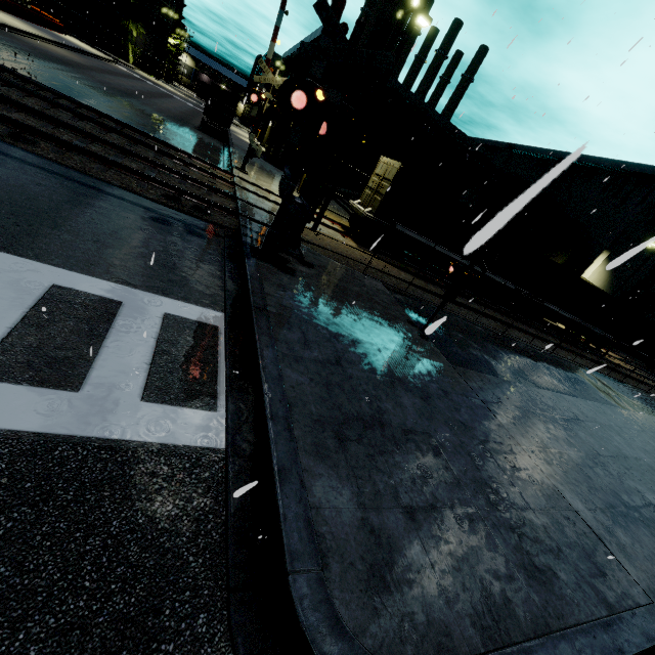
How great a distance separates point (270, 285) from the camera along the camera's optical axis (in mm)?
7180

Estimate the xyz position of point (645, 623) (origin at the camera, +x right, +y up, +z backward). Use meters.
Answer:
(3.89, -3.63, -4.01)

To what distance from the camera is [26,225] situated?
5234 millimetres

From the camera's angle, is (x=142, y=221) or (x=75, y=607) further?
(x=142, y=221)

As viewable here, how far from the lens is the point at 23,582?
2104 millimetres

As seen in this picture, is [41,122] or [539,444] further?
[41,122]

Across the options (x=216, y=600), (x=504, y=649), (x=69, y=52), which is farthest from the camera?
(x=69, y=52)

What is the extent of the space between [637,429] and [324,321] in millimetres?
13178

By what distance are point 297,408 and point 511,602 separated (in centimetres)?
304

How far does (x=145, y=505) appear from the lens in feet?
9.16

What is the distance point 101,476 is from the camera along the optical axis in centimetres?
281

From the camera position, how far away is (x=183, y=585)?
247 centimetres

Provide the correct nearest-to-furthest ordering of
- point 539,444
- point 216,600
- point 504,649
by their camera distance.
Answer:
point 216,600 → point 504,649 → point 539,444

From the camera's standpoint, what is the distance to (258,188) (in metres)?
16.2

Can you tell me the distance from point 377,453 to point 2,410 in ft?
12.8

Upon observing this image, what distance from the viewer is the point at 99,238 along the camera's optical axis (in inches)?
234

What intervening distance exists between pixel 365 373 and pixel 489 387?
14.0 feet

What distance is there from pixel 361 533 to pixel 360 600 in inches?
22.2

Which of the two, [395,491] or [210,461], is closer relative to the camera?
[210,461]

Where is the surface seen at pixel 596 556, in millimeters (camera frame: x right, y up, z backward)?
(3852, -3279, -4695)

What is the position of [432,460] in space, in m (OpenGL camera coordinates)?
(1.52, -1.92, -4.74)

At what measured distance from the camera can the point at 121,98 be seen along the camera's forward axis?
21.1 m

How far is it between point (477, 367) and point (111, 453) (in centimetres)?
1017
